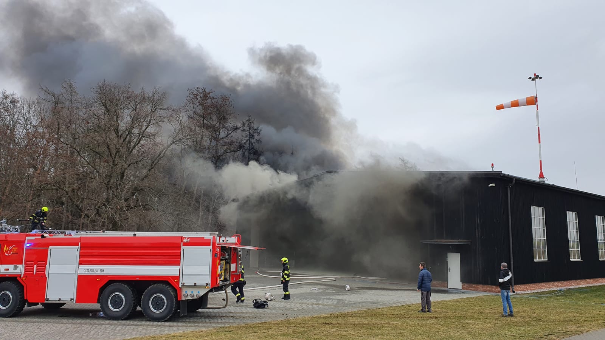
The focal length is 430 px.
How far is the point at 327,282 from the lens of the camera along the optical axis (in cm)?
2347

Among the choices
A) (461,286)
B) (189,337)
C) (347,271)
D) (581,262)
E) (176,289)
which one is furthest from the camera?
(347,271)

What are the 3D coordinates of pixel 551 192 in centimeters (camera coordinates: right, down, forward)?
(1325, 120, 2309)

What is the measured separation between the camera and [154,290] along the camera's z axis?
36.8ft

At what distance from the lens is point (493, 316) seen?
39.2ft

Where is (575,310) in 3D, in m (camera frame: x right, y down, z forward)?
(8.54, 4.41, 13.56)

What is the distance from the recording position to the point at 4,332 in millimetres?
9570

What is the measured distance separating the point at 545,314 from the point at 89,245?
42.7 ft

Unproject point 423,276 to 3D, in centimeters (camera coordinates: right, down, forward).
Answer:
(352, 310, 1258)

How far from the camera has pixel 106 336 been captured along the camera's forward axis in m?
9.21

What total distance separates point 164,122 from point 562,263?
78.7 ft

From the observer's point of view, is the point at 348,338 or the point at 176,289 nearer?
the point at 348,338

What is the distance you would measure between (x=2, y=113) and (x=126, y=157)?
8.18m

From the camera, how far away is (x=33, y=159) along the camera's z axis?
879 inches

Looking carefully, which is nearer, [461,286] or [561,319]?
[561,319]

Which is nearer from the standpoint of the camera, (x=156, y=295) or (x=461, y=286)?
(x=156, y=295)

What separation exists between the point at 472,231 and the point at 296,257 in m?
15.9

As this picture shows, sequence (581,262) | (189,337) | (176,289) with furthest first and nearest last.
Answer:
(581,262) > (176,289) > (189,337)

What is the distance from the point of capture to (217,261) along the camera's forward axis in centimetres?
1138

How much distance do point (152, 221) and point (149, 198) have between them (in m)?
1.55

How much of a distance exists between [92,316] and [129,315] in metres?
1.61

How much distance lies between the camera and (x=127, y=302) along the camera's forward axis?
37.1ft

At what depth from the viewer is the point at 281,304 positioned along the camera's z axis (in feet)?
48.1
